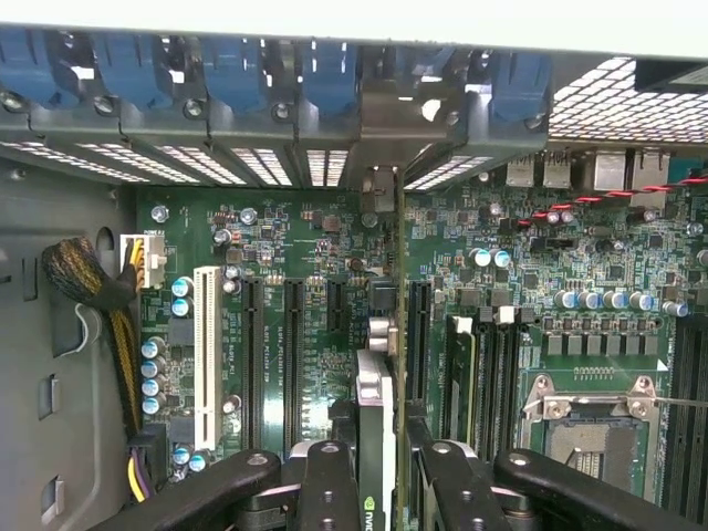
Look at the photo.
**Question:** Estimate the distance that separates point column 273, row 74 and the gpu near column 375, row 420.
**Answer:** 10.3 cm

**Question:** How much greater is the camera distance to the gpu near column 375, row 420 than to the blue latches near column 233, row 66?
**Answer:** 4.9 cm

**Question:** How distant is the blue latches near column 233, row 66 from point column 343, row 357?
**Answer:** 15.9 cm

